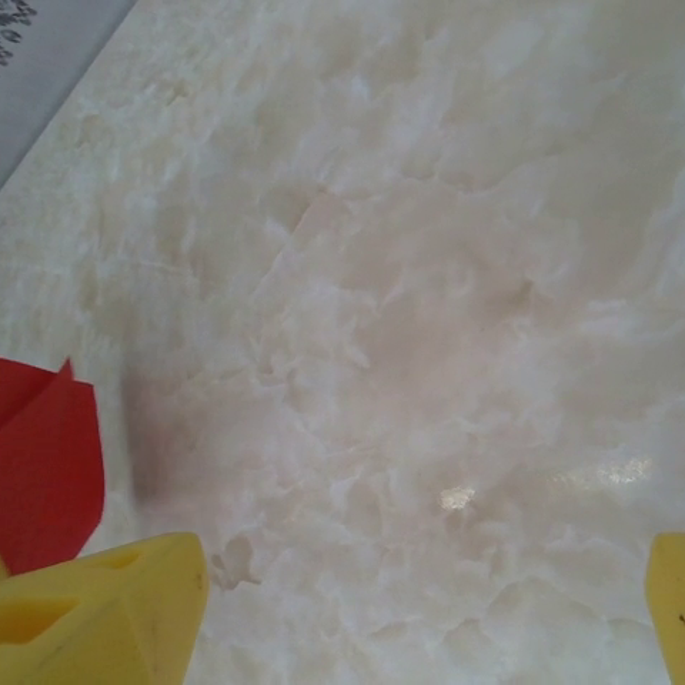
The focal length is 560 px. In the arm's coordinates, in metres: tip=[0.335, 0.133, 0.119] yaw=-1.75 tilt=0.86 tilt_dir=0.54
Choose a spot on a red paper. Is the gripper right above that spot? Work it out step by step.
Red paper: pixel (34, 460)
Spot straight below the gripper: (631, 499)
Error right in the image ≈ -0.298 m
Error up in the image ≈ 0.007 m
Image right, in the arm's axes = (cos(yaw), sin(yaw)) = (cos(-1.75), sin(-1.75)) = (-0.178, -0.984)
Image up, in the arm's axes = (-sin(yaw), cos(yaw)) = (0.984, -0.178)
Move = error right × image right + error up × image up = -0.298 × (-0.178, -0.984) + 0.007 × (0.984, -0.178) = (0.060, 0.292) m
Target = tip + move = (0.335, 0.133) + (0.060, 0.292) = (0.395, 0.425) m
Distance to move = √(0.060² + 0.292²) = 0.298 m
Lined up (within 0.02 m)? 0.298 ≥ 0.02, so no
